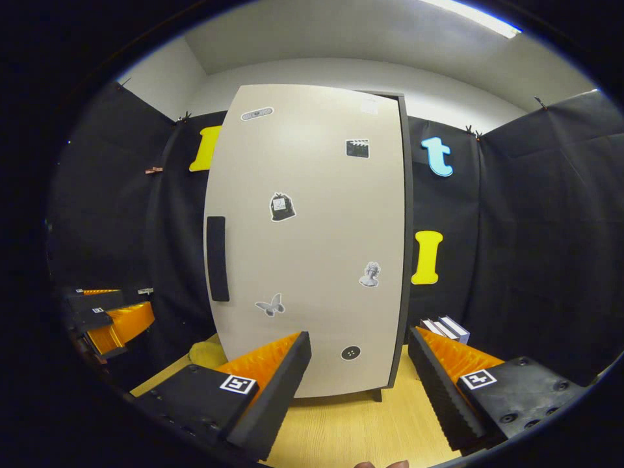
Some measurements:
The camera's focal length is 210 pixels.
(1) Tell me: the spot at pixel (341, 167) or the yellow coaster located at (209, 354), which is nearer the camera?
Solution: The spot at pixel (341, 167) is nearer.
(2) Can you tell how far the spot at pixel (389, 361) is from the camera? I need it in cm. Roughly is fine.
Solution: It's roughly 36 cm from the lens.
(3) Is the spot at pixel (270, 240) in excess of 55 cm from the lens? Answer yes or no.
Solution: No
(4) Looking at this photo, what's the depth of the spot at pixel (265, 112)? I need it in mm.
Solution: I'd say 314 mm.
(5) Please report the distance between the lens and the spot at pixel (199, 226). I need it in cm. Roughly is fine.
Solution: 86 cm, roughly.
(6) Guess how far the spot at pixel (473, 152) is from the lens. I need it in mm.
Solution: The camera is 876 mm from the spot at pixel (473, 152).
